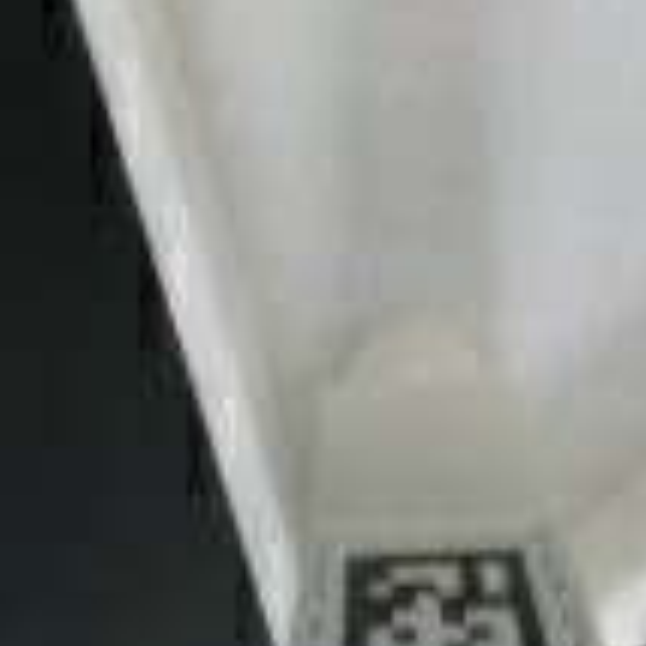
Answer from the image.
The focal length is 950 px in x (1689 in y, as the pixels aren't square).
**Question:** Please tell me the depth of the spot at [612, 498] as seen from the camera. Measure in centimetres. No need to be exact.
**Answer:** Approx. 18 cm

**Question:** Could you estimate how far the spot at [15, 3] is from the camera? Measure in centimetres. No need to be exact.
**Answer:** Approx. 18 cm

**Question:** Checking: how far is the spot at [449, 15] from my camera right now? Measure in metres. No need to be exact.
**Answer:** Approx. 0.17 m

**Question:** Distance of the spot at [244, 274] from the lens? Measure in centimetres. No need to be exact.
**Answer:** Approx. 18 cm

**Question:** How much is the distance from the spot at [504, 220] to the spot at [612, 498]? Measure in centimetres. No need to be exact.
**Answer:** Approx. 4 cm

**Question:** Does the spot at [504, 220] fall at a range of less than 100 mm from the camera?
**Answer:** No

